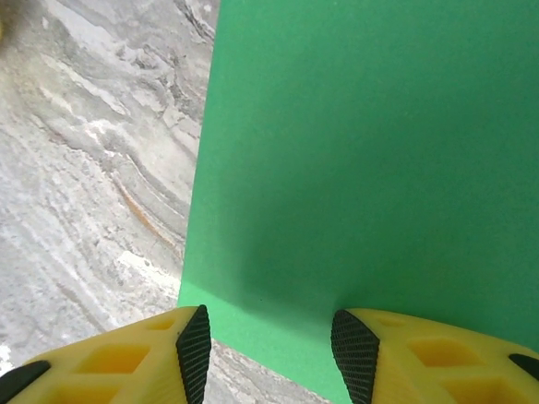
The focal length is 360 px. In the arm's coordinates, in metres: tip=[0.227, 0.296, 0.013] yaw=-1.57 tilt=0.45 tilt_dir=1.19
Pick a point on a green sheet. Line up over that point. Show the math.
Green sheet: pixel (382, 164)
Where the gripper would land: (284, 310)
Gap right in the picture ≈ 0.024 m
Gap up in the picture ≈ 0.042 m
Picture right, in the arm's axes = (cos(yaw), sin(yaw)) = (cos(-1.57), sin(-1.57)) = (0.001, -1.000)
Picture up, in the arm's axes = (-sin(yaw), cos(yaw)) = (1.000, 0.001)
Move = gap right × picture right + gap up × picture up = 0.024 × (0.001, -1.000) + 0.042 × (1.000, 0.001) = (0.042, -0.024) m
Goal = tip + move = (0.227, 0.296) + (0.042, -0.024) = (0.269, 0.272) m
Distance to move = √(0.042² + (-0.024)²) = 0.048 m
Lined up before the move (within 0.02 m)? 0.048 ≥ 0.02, so no
